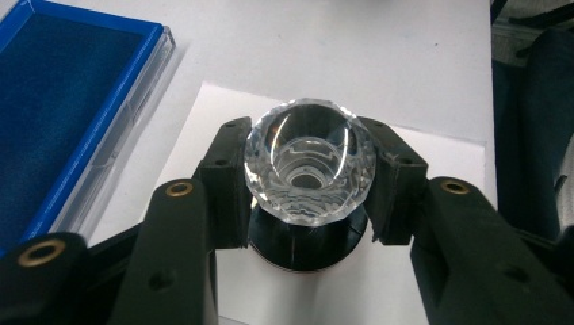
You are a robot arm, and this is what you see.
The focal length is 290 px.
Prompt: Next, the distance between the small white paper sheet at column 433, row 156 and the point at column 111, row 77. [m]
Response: 0.165 m

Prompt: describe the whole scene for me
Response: Two black gripper fingers are closed around a clear faceted object above a round black item on white paper. The paper lies on a light-colored table, with a blue-framed pad or case with a clear edge at the left. Dark fabric, possibly someone's clothing, is visible past the table edge on the right.

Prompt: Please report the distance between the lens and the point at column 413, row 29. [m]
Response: 0.179 m

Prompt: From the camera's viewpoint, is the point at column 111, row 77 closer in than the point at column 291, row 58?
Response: yes

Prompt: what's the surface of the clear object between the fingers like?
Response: It's shiny and cut with facets around its rim.

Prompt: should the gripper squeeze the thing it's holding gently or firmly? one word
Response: Gently

